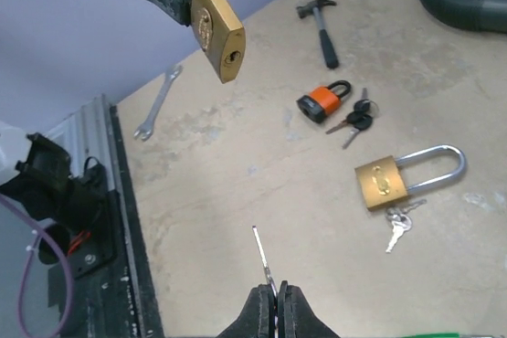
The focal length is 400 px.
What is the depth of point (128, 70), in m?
0.76
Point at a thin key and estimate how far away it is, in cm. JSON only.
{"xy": [361, 125], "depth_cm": 49.9}
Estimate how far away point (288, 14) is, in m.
0.69
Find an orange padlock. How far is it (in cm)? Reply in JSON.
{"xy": [321, 102], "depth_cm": 52.3}
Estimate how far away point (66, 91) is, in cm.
75.0
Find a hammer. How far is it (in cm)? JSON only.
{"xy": [315, 5], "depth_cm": 65.2}
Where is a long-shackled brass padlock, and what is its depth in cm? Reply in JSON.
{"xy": [383, 184], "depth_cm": 43.4}
